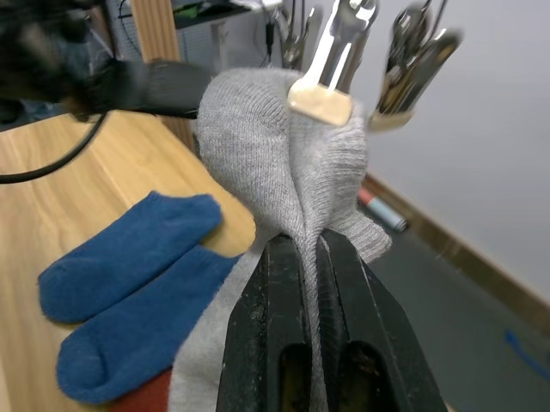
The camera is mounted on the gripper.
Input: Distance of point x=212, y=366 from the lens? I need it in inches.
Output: about 4.5 in
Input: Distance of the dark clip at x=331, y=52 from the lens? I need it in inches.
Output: about 4.5 in
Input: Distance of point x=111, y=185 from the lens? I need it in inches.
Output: about 15.4 in
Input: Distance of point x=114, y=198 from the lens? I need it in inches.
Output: about 14.8 in
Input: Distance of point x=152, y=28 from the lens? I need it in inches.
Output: about 16.0 in
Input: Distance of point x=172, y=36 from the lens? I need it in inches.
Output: about 17.4 in
